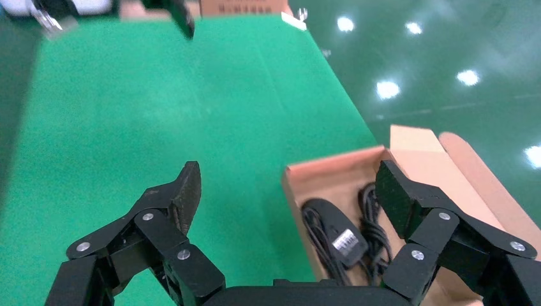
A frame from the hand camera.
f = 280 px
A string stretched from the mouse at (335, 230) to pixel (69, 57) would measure 60.7 centimeters.
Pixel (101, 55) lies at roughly 57.2 centimeters from the camera.
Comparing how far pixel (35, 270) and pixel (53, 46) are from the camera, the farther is pixel (53, 46).
